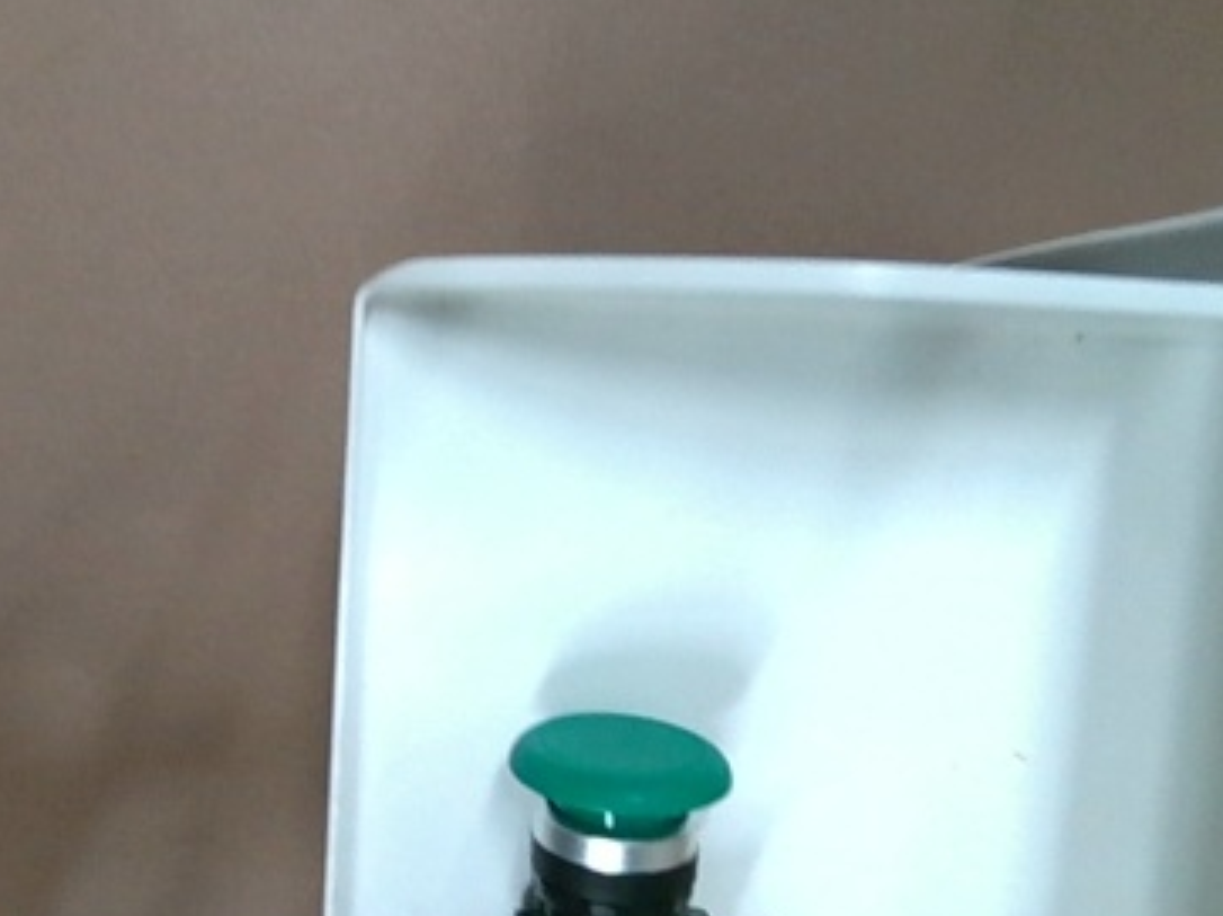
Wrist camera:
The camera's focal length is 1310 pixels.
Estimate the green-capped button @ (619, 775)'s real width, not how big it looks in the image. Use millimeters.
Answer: 37 millimeters
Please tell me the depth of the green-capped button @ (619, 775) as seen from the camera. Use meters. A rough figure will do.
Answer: 0.22 meters
